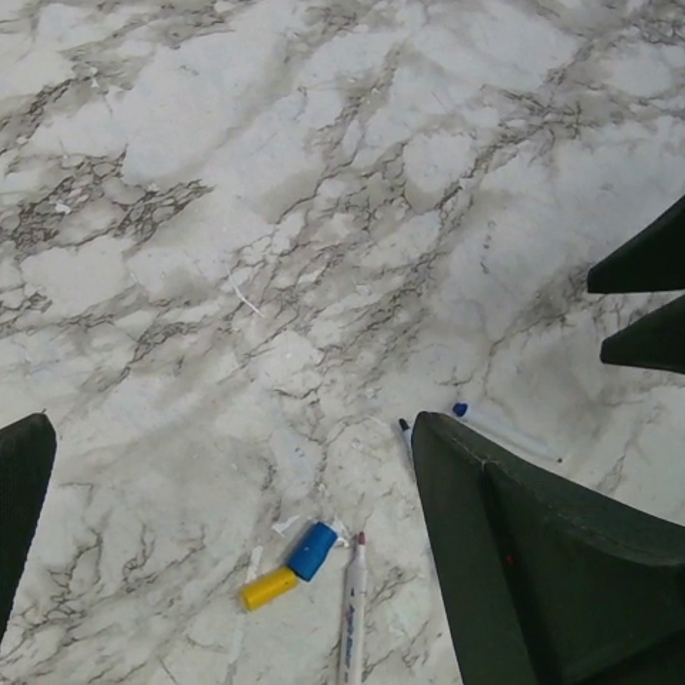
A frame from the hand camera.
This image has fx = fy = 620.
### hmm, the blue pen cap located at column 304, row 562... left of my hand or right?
Right

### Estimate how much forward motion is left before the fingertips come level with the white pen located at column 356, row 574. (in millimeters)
About 46 millimeters

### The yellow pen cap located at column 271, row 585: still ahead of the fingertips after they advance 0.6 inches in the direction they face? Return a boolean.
True

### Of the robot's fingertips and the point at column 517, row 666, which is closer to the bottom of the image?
The point at column 517, row 666

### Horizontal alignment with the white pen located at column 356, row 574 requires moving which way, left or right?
Right

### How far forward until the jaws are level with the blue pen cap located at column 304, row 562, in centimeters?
About 4.6 centimeters

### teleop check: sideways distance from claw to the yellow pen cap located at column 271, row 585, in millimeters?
Right: 13 millimeters

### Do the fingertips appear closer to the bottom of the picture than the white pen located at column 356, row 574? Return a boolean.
False

